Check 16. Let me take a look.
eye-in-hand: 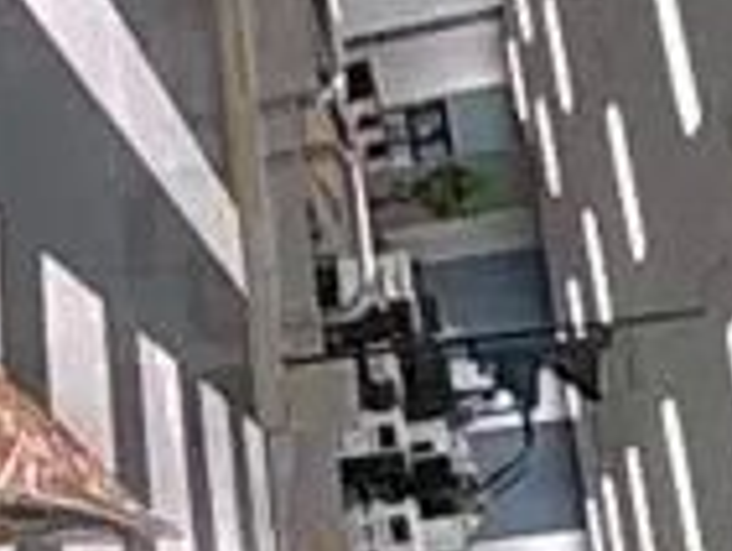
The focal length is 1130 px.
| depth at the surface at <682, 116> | 7.10 m |
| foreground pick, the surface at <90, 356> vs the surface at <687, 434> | the surface at <90, 356> |
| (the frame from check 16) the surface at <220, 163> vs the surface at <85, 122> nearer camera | the surface at <85, 122> |
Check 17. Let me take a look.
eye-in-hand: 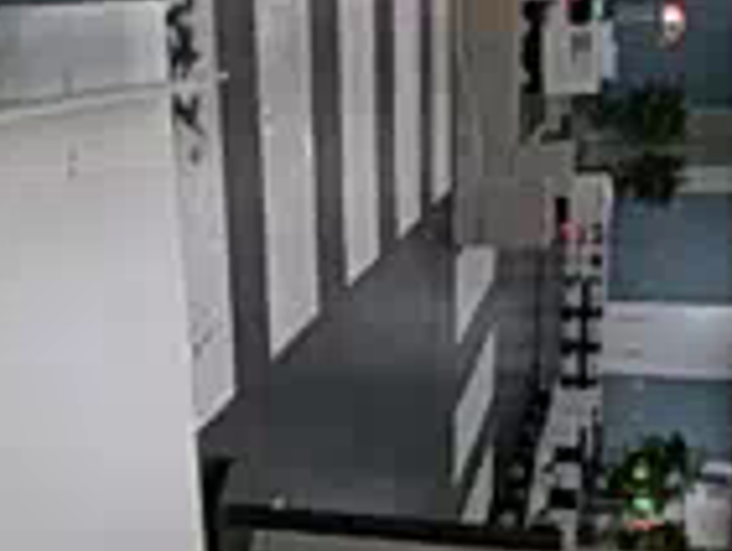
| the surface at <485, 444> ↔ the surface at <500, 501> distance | 0.93 m |
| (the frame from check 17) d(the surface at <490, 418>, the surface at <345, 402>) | 4.91 m |
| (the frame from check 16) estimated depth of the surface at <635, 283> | 9.20 m |
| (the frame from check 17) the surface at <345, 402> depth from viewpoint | 4.38 m |
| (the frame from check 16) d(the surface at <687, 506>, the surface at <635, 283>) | 1.80 m |
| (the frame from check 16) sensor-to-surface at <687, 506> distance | 8.45 m |
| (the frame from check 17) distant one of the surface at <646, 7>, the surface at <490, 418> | the surface at <646, 7> |
